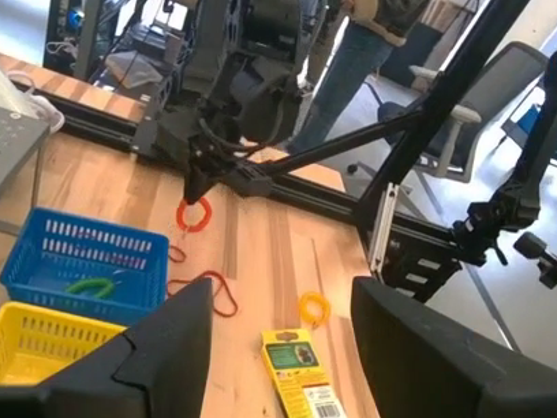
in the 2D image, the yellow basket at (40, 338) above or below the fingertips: below
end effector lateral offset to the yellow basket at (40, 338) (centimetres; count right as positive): -19.9
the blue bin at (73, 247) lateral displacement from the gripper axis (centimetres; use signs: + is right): -21.0
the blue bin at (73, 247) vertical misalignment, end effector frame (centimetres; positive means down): 14.9
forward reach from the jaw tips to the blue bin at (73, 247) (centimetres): 36.4
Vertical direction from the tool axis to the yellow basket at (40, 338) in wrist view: down
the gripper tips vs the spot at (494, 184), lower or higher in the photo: lower
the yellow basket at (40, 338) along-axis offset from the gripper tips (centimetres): 24.1
